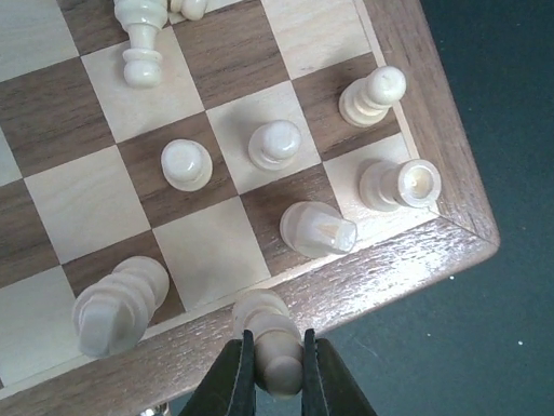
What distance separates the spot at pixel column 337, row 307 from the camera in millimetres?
148
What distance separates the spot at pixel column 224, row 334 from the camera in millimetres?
142
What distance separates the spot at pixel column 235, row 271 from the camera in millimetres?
142
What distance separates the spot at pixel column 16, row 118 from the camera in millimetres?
132
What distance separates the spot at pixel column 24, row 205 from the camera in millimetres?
133
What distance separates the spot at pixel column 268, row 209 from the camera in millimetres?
143
